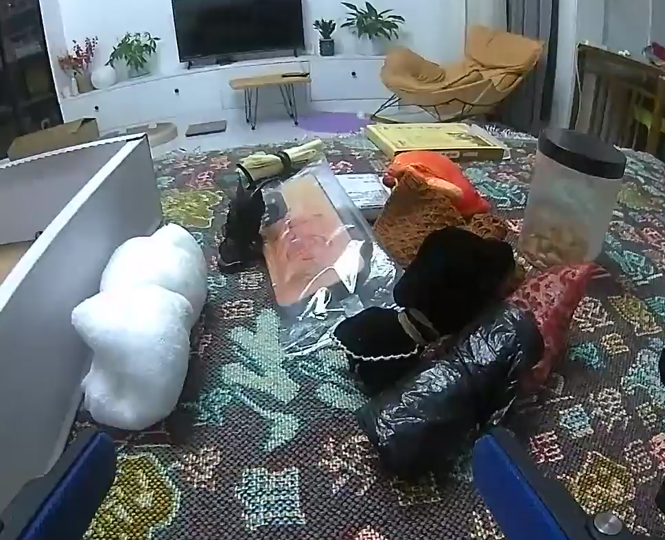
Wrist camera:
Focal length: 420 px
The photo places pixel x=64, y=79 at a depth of 235.7 cm.
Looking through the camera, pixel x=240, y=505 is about 19.1 cm away.
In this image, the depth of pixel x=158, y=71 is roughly 252.6 cm.
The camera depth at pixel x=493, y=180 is 52.5 cm.
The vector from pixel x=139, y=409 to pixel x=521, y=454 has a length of 20.1 cm.
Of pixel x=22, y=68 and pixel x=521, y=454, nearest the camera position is pixel x=521, y=454.
